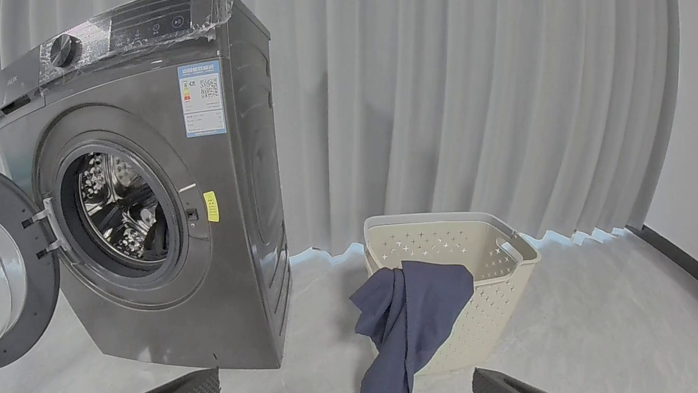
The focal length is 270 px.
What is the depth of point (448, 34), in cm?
74.3
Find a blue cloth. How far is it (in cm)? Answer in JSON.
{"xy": [409, 306], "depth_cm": 45.9}
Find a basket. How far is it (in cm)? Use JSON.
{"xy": [501, 261], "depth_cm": 65.8}
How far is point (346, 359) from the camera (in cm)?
71.2
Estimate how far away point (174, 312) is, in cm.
55.4
